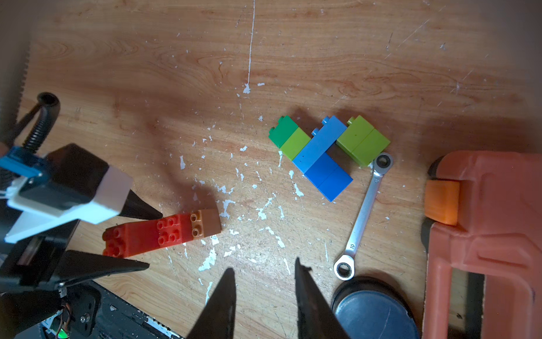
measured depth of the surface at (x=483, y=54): 5.4 inches.
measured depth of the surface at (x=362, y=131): 6.5 inches.
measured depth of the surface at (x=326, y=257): 8.1 inches.
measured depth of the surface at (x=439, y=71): 5.9 inches.
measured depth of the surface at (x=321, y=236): 8.0 inches.
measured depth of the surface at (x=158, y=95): 10.1 inches.
